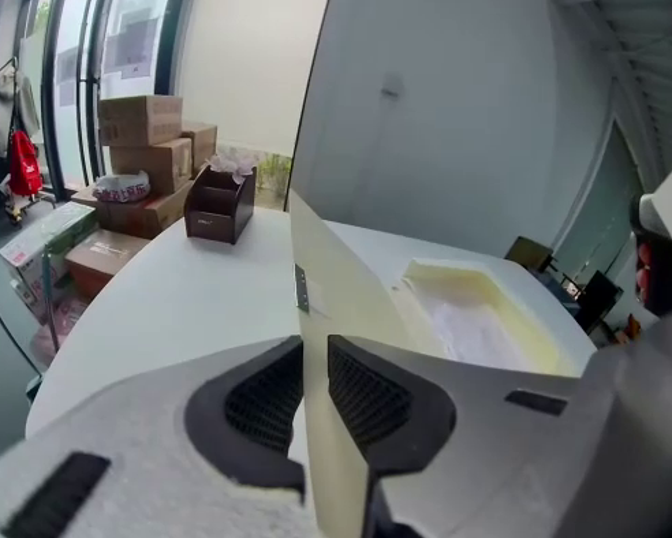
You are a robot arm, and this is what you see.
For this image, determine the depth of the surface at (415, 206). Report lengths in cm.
109.9cm.
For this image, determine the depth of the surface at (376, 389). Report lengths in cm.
7.5cm.
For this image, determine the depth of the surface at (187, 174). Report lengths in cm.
68.6cm.
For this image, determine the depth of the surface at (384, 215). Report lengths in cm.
111.8cm.
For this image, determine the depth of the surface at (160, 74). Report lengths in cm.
64.5cm.
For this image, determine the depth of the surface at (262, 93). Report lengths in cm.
90.2cm.
